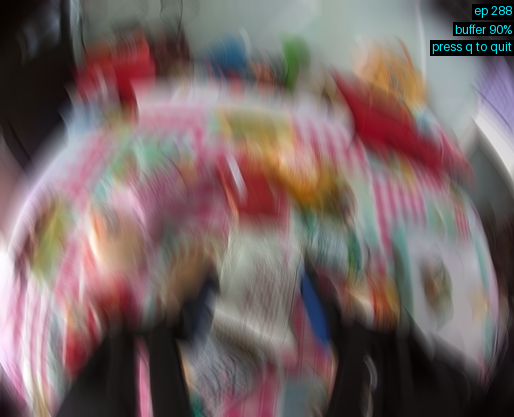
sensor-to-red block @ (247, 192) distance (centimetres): 18.1
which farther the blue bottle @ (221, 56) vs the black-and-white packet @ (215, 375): blue bottle
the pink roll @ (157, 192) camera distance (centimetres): 14.6
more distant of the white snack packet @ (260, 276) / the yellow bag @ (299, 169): yellow bag
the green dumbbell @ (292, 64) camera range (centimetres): 40.2
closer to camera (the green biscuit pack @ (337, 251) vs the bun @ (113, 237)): bun
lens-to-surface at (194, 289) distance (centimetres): 9.5
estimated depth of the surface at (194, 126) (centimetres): 24.7
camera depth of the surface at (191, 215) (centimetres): 19.0
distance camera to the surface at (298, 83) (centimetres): 47.1
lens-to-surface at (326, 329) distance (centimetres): 6.9
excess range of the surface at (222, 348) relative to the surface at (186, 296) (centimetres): 2.6
